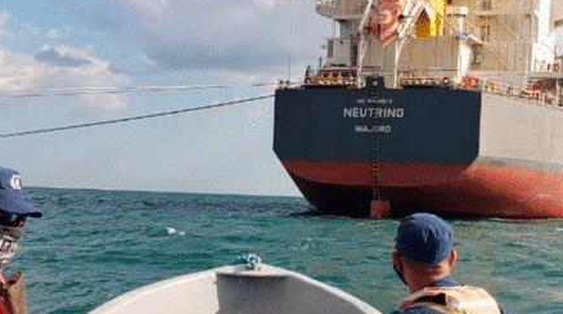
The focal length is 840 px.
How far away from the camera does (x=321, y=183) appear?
23844 mm

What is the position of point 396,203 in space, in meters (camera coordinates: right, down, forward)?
(3.21, 1.31, 23.45)

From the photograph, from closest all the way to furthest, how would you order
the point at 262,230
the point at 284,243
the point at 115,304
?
the point at 115,304, the point at 284,243, the point at 262,230

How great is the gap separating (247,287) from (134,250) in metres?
12.1

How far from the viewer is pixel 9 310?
8.45 ft

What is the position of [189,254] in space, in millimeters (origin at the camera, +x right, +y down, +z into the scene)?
(-1788, 1893, 16474)

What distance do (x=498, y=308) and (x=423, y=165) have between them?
20014 millimetres

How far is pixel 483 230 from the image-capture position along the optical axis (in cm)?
2108

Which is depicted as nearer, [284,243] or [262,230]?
[284,243]

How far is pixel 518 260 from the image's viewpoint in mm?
15658

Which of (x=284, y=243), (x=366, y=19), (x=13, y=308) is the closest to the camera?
(x=13, y=308)

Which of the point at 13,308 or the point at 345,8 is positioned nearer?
the point at 13,308

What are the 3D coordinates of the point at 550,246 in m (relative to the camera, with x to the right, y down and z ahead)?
(6.01, 1.99, 18.67)

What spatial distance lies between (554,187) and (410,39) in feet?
21.3

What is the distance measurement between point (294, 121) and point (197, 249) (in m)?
7.12

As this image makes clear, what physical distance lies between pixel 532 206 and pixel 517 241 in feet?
23.7

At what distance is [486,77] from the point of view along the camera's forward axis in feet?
92.3

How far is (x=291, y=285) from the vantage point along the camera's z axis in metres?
5.42

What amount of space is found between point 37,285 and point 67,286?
0.49m

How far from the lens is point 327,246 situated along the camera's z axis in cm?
1732

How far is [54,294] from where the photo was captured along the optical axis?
11.8 meters

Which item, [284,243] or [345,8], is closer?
[284,243]

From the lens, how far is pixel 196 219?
94.8 ft
